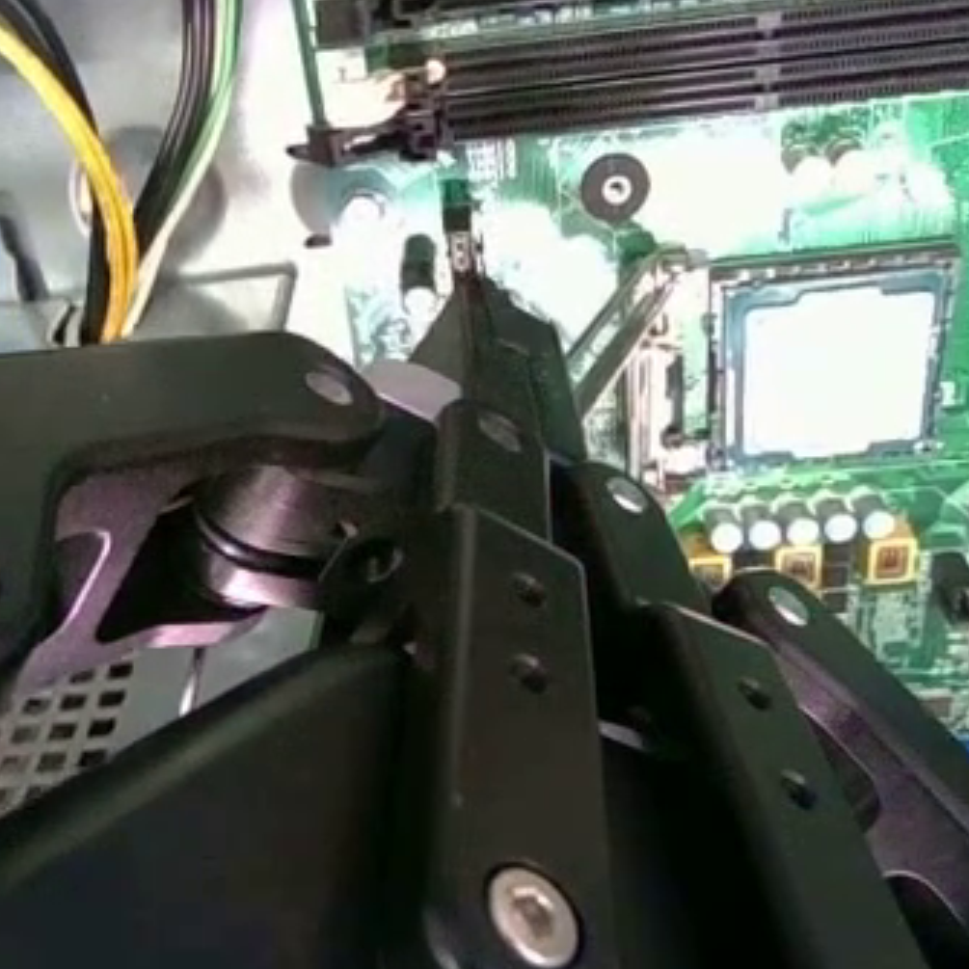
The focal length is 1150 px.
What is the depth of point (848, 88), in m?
0.181
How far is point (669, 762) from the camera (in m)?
0.093
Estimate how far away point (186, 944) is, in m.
0.061
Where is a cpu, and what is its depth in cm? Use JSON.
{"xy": [831, 363], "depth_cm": 20.7}
